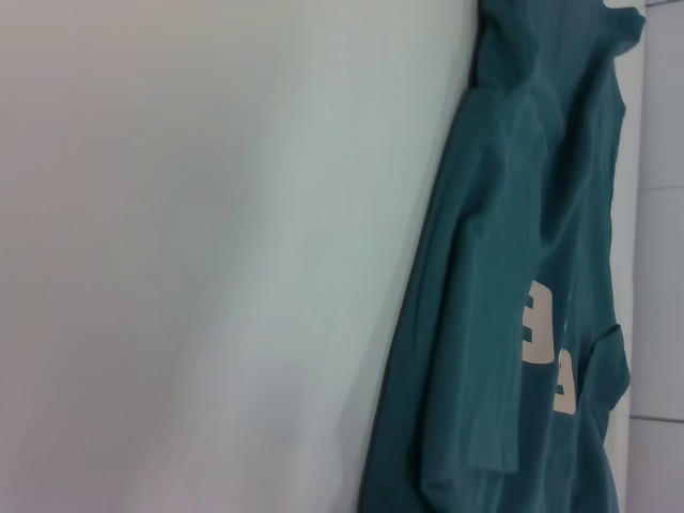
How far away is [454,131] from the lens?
0.922 ft

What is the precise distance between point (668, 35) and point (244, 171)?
4.108 ft

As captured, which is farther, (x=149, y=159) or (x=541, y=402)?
(x=541, y=402)

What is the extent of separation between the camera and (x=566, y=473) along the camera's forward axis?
0.44 meters

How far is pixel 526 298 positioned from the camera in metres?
0.35

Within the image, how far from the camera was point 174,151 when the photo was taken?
0.14 meters

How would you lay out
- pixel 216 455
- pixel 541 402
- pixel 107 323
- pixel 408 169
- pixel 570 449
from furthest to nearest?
pixel 570 449
pixel 541 402
pixel 408 169
pixel 216 455
pixel 107 323

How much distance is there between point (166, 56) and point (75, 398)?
0.07 m

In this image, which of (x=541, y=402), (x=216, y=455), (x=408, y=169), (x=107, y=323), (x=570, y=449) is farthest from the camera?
(x=570, y=449)

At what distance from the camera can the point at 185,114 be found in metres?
0.14

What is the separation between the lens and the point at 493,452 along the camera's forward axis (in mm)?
309

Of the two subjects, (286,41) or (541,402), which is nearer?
(286,41)

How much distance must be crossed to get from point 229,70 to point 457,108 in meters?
0.16

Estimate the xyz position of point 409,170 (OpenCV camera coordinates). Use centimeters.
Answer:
(2.8, -3.4, 24.3)

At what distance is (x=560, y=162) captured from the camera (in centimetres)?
45.3

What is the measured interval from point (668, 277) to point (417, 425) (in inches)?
36.30

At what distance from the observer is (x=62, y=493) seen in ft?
0.36

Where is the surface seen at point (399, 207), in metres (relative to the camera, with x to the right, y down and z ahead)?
(0.023, -0.019, 0.235)

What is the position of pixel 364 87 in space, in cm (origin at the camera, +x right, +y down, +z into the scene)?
(1.0, -5.7, 21.1)

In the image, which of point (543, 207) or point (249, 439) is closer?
point (249, 439)

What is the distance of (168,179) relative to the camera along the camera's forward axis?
0.13 meters

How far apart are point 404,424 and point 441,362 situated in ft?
0.09

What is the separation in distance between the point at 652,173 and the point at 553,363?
2.744 feet
